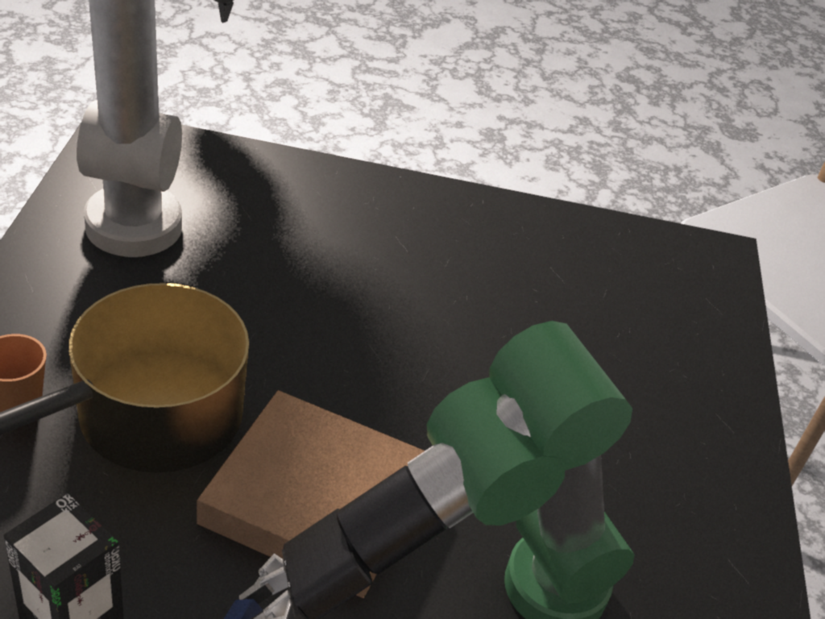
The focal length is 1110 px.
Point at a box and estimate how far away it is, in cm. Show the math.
Position in the image: (296, 474)
Edges: (256, 549), (350, 421)
Apparent size = √((350 − 256)² + (549 − 421)²) = 159 px
Physical size ≈ 19.0 cm
Distance from the camera = focal length × physical size / apparent size = 1110 × 19.0 / 159 = 132.6 cm
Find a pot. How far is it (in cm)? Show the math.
Position in the image: (153, 367)
Edges: (109, 460), (155, 284)
Apparent size = √((155 − 109)² + (460 − 284)²) = 182 px
Physical size ≈ 21.8 cm
Distance from the camera = focal length × physical size / apparent size = 1110 × 21.8 / 182 = 133.0 cm
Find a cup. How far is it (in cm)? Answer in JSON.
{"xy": [18, 364], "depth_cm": 131.5}
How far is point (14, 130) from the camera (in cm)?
271.5
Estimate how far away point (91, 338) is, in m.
1.31
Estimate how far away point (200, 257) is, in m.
1.55
